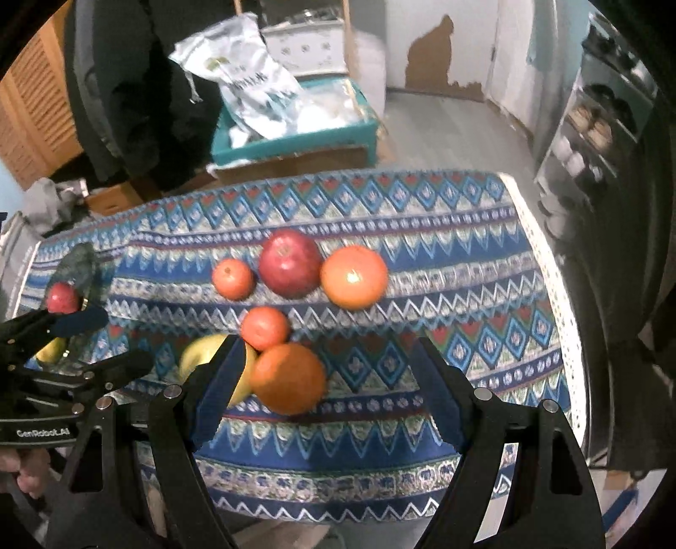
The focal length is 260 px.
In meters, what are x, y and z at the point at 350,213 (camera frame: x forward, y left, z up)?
(0.324, -0.030, 0.075)

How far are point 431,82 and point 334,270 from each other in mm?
1661

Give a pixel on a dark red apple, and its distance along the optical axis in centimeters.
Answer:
[289, 262], 24.4 centimeters

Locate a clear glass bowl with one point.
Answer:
[78,264]

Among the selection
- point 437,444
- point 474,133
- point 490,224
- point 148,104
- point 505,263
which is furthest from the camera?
point 474,133

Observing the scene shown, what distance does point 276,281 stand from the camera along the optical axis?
24.9cm

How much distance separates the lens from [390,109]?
117.9cm

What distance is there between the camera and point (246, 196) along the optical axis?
342 mm

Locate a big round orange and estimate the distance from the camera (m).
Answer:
(289, 378), 0.194 m

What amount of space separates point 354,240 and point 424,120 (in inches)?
46.22

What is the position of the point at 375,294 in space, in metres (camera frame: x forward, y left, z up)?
(0.238, -0.045, -0.020)

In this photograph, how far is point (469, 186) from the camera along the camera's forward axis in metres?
0.309

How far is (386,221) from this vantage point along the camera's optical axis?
1.040ft

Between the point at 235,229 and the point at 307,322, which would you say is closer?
the point at 307,322

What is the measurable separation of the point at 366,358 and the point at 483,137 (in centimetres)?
132.5

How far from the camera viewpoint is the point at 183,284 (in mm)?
298

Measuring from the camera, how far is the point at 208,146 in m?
0.661

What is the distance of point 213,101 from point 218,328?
568 millimetres

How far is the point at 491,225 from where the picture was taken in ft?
0.949

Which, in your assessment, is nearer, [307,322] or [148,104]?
[307,322]
